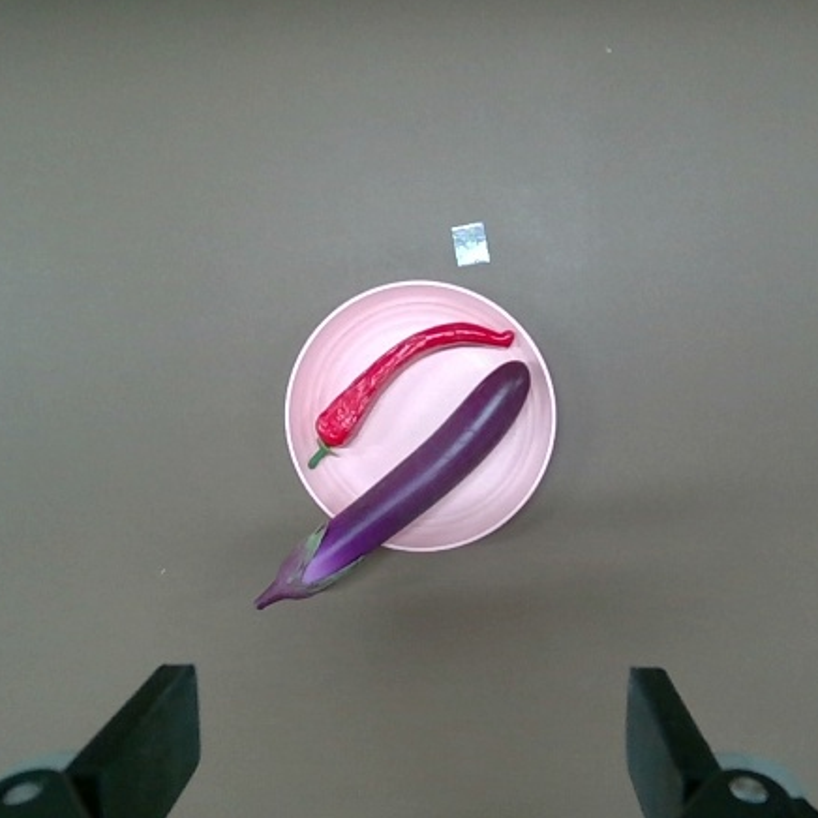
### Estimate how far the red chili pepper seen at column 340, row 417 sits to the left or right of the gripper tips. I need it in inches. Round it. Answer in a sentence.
The lateral move that lines the hand up with the red chili pepper seen at column 340, row 417 is 3 inches left.

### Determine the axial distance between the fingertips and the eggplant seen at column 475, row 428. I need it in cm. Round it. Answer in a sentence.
Projected onto the approach axis, the distance from the fingertips to the eggplant seen at column 475, row 428 comes to 34 centimetres.

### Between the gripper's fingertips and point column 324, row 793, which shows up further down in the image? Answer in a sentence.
In the image, point column 324, row 793 appears further down.

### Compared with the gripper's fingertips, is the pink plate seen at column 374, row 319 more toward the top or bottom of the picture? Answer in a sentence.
The pink plate seen at column 374, row 319 is nearer the top of the picture than the gripper's fingertips.

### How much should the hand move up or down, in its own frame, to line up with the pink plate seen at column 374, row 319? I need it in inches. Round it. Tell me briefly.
Go 4 inches up.

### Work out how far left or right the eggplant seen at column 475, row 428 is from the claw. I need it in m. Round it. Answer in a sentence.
The arm's lateral step to align the jaws with the eggplant seen at column 475, row 428 is 0.02 metres right.

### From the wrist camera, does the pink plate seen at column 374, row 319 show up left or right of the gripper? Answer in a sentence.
For alignment with the pink plate seen at column 374, row 319, the direction of travel is left.

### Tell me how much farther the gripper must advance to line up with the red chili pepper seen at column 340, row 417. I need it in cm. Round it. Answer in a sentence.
The fingertips would draw level with the red chili pepper seen at column 340, row 417 after a forward move of 37 centimetres.

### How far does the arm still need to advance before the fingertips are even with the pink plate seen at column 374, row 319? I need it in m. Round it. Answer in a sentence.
The axial distance from the jaws to the pink plate seen at column 374, row 319 is 0.38 metres.

